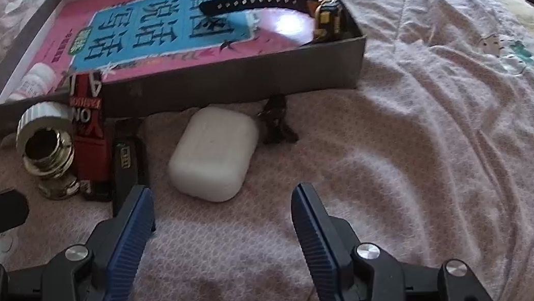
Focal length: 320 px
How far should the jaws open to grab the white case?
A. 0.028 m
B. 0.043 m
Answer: B
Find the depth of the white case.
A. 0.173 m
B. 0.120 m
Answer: A
